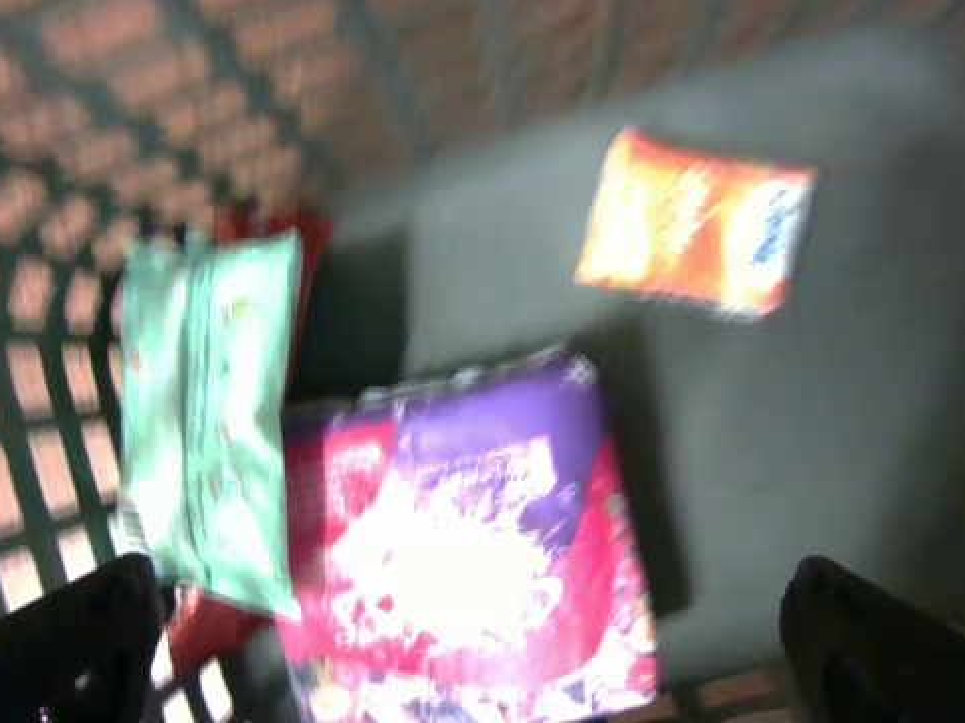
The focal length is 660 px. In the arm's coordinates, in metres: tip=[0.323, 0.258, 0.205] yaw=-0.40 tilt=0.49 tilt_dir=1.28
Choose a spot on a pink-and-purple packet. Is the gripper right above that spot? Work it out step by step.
Pink-and-purple packet: at (469, 582)
Spot straight below the gripper: (485, 473)
Error right in the picture: about -0.005 m
Error up in the picture: about -0.037 m
Picture right, in the arm's axes = (cos(yaw), sin(yaw)) = (cos(-0.40), sin(-0.40)) = (0.921, -0.389)
Picture up, in the arm's axes = (-sin(yaw), cos(yaw)) = (0.389, 0.921)
Move = error right * picture right + error up * picture up = -0.005 * (0.921, -0.389) + (-0.037) * (0.389, 0.921) = (-0.019, -0.032) m
Goal = tip + move = (0.323, 0.258) + (-0.019, -0.032) = (0.304, 0.226) m
Length of the move = sqrt((-0.019)^2 + (-0.032)^2) = 0.037 m
Lined up (within 0.02 m)? 0.037 >= 0.02, so no
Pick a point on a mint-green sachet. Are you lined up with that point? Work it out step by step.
Mint-green sachet: at (208, 297)
Spot straight below the gripper: (485, 473)
Error right in the picture: about -0.101 m
Error up in the picture: about 0.061 m
Picture right, in the arm's axes = (cos(yaw), sin(yaw)) = (cos(-0.40), sin(-0.40)) = (0.921, -0.389)
Picture up, in the arm's axes = (-sin(yaw), cos(yaw)) = (0.389, 0.921)
Move = error right * picture right + error up * picture up = -0.101 * (0.921, -0.389) + 0.061 * (0.389, 0.921) = (-0.069, 0.095) m
Goal = tip + move = (0.323, 0.258) + (-0.069, 0.095) = (0.254, 0.353) m
Length of the move = sqrt((-0.069)^2 + 0.095^2) = 0.117 m
Lined up (within 0.02 m)? 0.117 >= 0.02, so no
